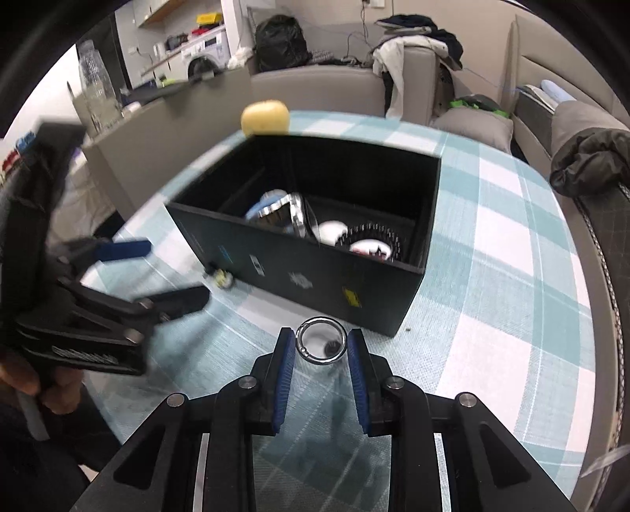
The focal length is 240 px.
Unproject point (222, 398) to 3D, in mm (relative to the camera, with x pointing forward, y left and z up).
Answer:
(67, 33, -41)

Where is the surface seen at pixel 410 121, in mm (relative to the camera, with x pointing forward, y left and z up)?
(1044, -466, 799)

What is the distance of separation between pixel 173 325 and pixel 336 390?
0.136 metres

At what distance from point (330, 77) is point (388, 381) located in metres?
1.438

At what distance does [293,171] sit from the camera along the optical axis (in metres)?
0.224

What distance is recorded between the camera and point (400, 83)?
2.785ft

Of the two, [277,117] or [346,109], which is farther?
[346,109]

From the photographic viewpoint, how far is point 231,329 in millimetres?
164

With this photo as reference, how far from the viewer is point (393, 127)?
0.360 meters

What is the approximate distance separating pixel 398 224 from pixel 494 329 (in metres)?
0.123

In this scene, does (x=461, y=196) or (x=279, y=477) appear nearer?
(x=279, y=477)

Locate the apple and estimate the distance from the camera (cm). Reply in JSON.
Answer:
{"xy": [266, 117], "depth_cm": 28.8}

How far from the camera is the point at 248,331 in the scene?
0.162 m

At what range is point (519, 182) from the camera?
257 mm

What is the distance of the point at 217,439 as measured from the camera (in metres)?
0.050

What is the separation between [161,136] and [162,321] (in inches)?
15.36

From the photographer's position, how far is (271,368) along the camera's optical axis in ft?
0.290

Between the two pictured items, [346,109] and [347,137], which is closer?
[347,137]

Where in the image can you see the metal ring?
(322, 341)
